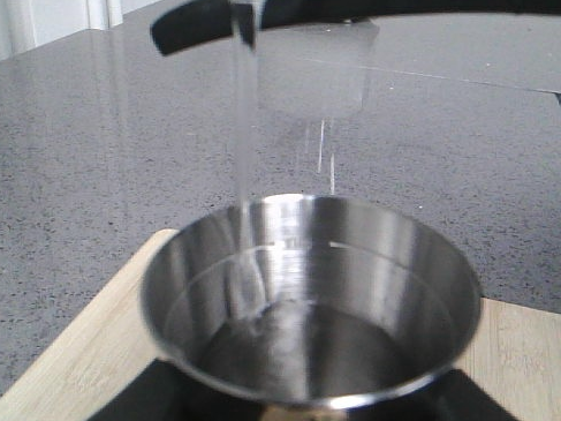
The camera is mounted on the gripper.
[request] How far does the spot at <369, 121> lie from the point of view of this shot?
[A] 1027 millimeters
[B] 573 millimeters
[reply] [B]
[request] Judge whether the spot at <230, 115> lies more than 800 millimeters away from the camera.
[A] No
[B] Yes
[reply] [A]
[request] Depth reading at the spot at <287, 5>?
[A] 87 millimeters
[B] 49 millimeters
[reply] [A]
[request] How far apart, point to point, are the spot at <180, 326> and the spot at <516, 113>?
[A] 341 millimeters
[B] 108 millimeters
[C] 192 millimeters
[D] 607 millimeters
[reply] [D]
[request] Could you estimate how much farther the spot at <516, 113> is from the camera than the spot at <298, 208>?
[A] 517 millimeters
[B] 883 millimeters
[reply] [A]
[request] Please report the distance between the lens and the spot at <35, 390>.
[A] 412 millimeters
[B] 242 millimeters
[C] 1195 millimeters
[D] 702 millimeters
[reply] [B]
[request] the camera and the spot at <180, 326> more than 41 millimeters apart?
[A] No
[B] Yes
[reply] [B]
